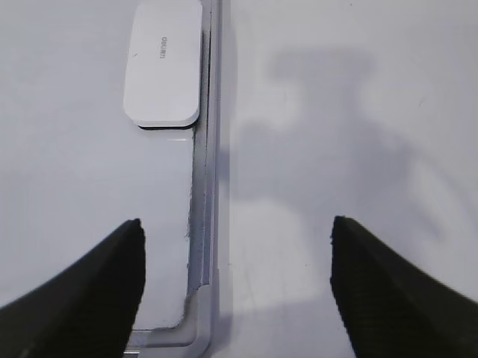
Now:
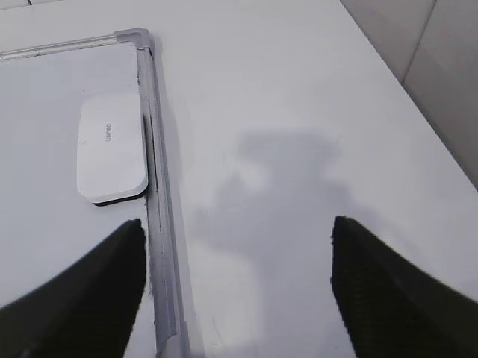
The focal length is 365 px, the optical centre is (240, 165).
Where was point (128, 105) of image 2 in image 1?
[188, 17]
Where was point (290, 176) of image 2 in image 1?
[356, 135]
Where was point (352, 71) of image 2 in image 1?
[458, 18]
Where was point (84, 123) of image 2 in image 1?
[138, 31]
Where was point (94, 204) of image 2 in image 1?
[140, 127]
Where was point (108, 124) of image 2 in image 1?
[164, 38]
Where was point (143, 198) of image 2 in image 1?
[191, 130]
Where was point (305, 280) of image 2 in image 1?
hidden
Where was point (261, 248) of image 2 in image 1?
[308, 211]
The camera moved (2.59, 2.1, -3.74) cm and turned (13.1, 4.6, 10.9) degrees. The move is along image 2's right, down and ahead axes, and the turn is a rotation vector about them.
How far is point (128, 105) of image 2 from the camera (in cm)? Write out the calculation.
In image 1: (188, 17)
Lens distortion: small
Without the rotation = (188, 17) rotated by (-13.1, -4.6, -10.9) degrees = (143, 120)
Disparity in x = 143 - 128 = 15 px
Pixels from centre = 143 - 240 = -97 px
Depth = (focal length * move right - pixels from centre * move ahead) / disparity = (365 * 2.59 - (-97) * (-3.74)) / 15 = (945.35 - 362.78) / 15 = 582.57 / 15 = 38.8 cm
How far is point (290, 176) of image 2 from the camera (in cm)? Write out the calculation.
In image 1: (356, 135)
Lens distortion: small
Without the rotation = (356, 135) rotated by (-13.1, -4.6, -10.9) degrees = (325, 200)
Disparity in x = 325 - 290 = 35 px
Pixels from centre = 325 - 240 = 85 px
Depth = (focal length * move right - pixels from centre * move ahead) / disparity = (365 * 2.59 - 85 * (-3.74)) / 35 = (945.35 - (-317.9)) / 35 = 1263.25 / 35 = 36.1 cm
